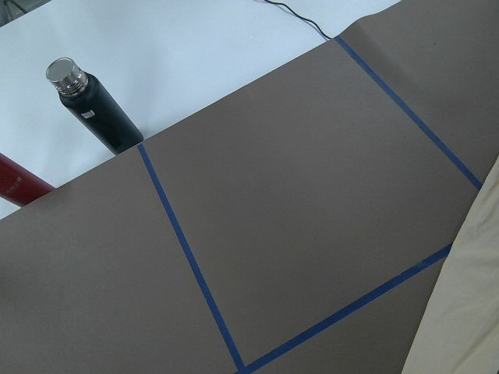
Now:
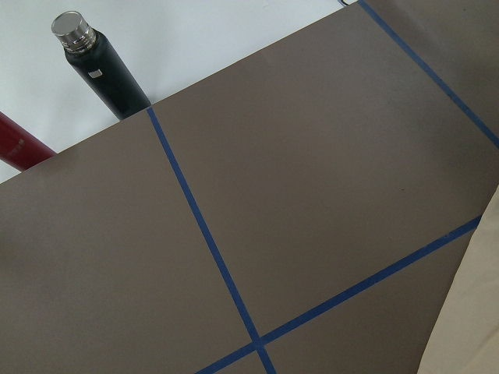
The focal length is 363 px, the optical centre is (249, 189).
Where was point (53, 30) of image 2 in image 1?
[47, 77]
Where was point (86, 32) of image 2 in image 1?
[79, 76]
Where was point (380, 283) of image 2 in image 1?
[358, 310]
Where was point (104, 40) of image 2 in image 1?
[96, 82]
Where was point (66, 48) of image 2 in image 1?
[60, 92]
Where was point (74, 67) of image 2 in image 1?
[68, 108]
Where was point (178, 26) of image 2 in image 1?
[168, 61]
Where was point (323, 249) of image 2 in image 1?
[304, 279]
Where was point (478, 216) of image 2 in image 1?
[449, 244]
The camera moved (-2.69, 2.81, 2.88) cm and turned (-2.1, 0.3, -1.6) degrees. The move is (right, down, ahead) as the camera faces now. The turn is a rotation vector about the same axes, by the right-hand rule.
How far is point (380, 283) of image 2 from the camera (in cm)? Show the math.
In image 1: (358, 310)
Lens distortion: small
Corrected for the turn = (358, 310) rotated by (2.1, -0.3, 1.6) degrees = (351, 298)
Shift in x = 351 - 380 = -29 px
Pixels from centre = 351 - 249 = 102 px
Depth = (focal length * move right - pixels from centre * move ahead) / shift = (363 * (-2.69) - 102 * 2.88) / (-29) = (-976.47 - 293.76) / (-29) = -1270.23 / (-29) = 43.8 cm
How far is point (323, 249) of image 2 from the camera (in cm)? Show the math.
In image 1: (304, 279)
Lens distortion: small
Corrected for the turn = (304, 279) rotated by (2.1, -0.3, 1.6) degrees = (299, 266)
Shift in x = 299 - 323 = -24 px
Pixels from centre = 299 - 249 = 50 px
Depth = (focal length * move right - pixels from centre * move ahead) / shift = (363 * (-2.69) - 50 * 2.88) / (-24) = (-976.47 - 144) / (-24) = -1120.47 / (-24) = 46.7 cm
